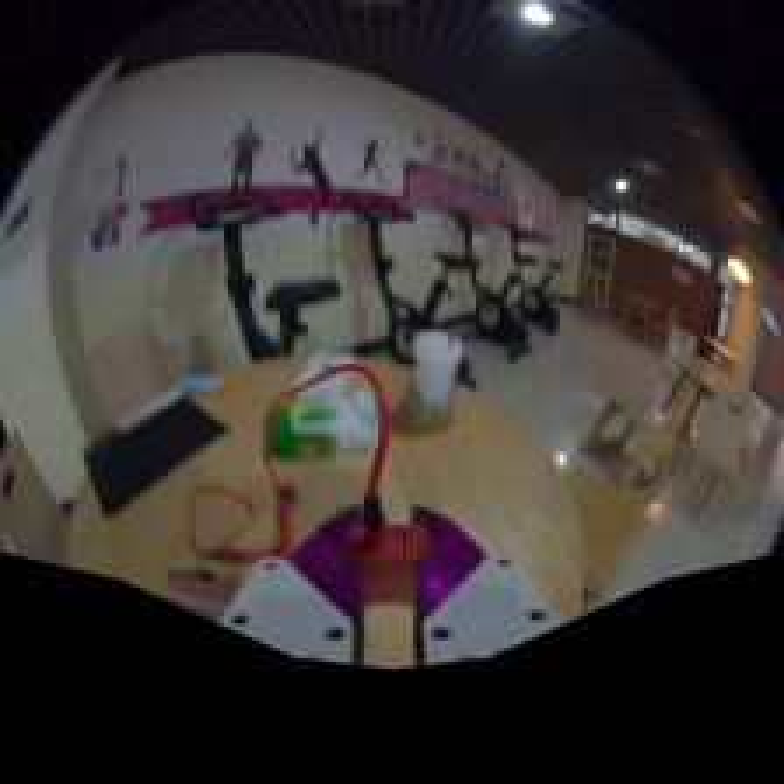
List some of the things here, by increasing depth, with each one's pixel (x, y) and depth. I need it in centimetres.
1. red charging cable: [285, 498], 39.4 cm
2. white plastic cup: [435, 355], 51.7 cm
3. orange and blue object: [208, 383], 62.9 cm
4. wooden chair: [614, 526], 69.1 cm
5. black exercise bike: [250, 208], 125.1 cm
6. black exercise bike: [407, 320], 206.1 cm
7. black exercise bike: [495, 316], 304.3 cm
8. black exercise bike: [533, 302], 390.6 cm

